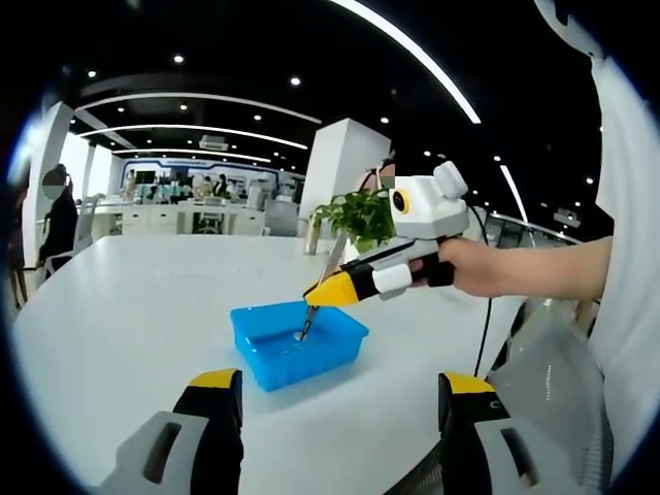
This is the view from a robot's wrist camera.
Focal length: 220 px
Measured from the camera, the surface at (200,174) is 404 centimetres away.
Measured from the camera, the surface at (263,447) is 15 centimetres away.
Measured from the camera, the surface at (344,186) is 303 centimetres away.
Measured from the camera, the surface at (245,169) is 458 centimetres away.
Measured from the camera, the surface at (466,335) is 44 centimetres away.
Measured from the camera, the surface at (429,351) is 37 centimetres away.
